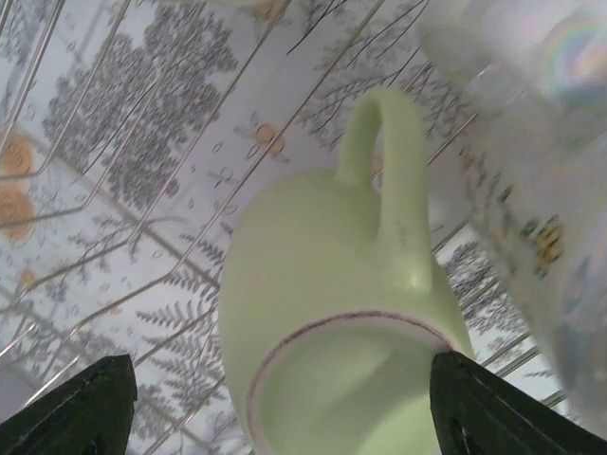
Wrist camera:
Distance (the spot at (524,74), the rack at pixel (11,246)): 12 inches
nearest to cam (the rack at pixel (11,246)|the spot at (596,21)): the spot at (596,21)
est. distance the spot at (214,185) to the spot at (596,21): 7 inches
